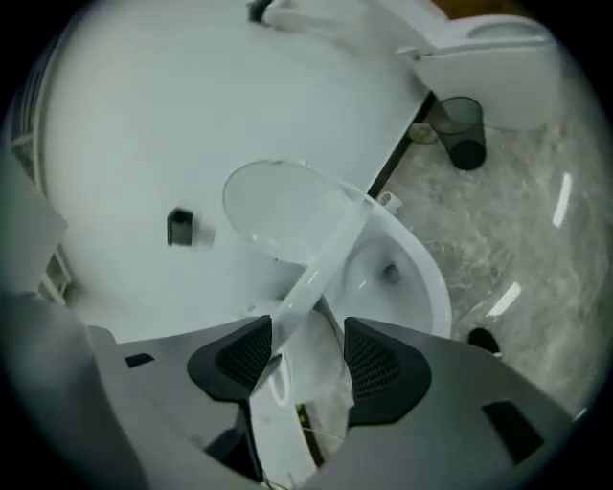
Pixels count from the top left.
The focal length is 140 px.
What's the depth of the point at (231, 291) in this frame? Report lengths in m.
1.063 m
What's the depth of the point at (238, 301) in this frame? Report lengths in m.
1.161 m
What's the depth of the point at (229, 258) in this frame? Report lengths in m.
0.886 m
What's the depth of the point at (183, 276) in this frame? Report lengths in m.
0.847 m
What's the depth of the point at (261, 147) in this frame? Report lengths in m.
0.575 m
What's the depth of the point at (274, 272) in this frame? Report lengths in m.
1.072 m
